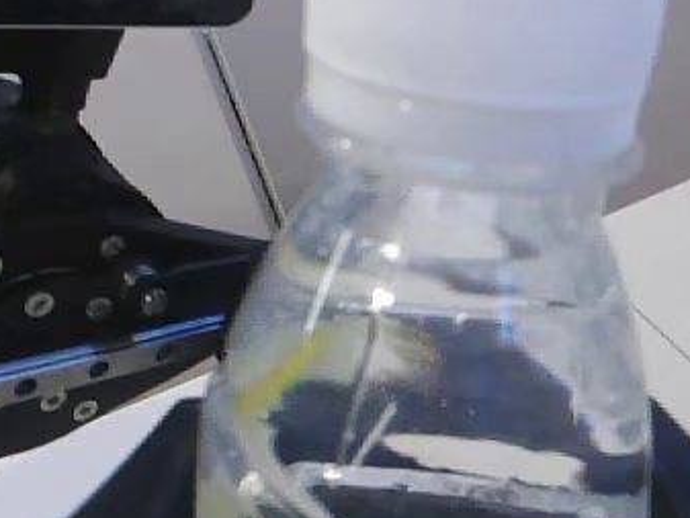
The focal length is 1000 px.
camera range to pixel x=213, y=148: 56 in
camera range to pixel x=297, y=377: 4 in
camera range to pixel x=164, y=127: 55 in
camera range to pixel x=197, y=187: 57 in
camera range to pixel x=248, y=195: 58 in
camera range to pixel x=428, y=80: 4 in
